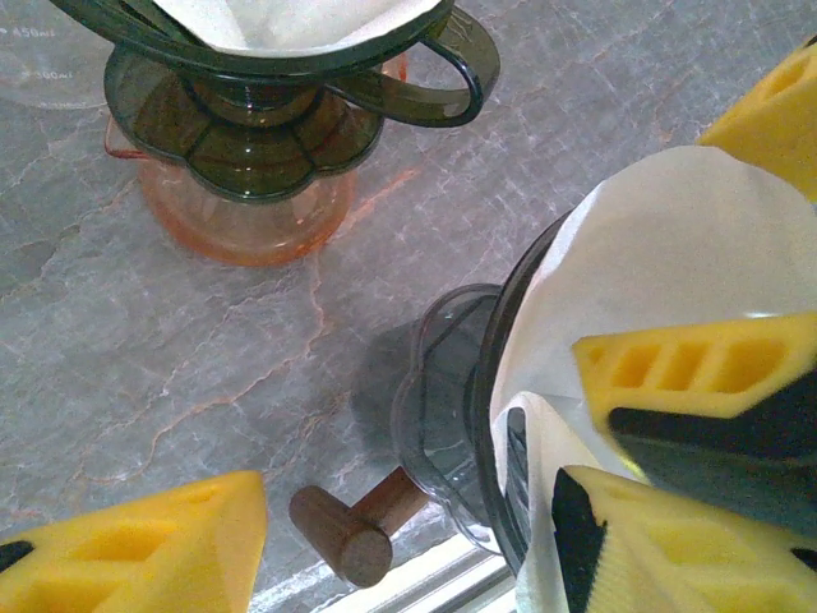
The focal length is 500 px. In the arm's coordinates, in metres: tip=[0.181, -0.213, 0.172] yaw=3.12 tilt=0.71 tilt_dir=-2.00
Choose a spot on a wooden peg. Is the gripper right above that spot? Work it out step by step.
Wooden peg: at (342, 533)
Where the gripper would land: (306, 438)
Error right in the picture ≈ 0.003 m
Error up in the picture ≈ -0.025 m
Picture right, in the arm's axes = (cos(yaw), sin(yaw)) = (cos(3.12), sin(3.12)) = (-1.000, 0.022)
Picture up, in the arm's axes = (-sin(yaw), cos(yaw)) = (-0.022, -1.000)
Move = error right · picture right + error up · picture up = 0.003 · (-1.000, 0.022) + (-0.025) · (-0.022, -1.000) = (-0.002, 0.025) m
Target = tip + move = (0.181, -0.213) + (-0.002, 0.025) = (0.179, -0.188) m
Distance to move = √((-0.002)² + 0.025²) = 0.025 m
Lined up (within 0.02 m)? 0.025 ≥ 0.02, so no
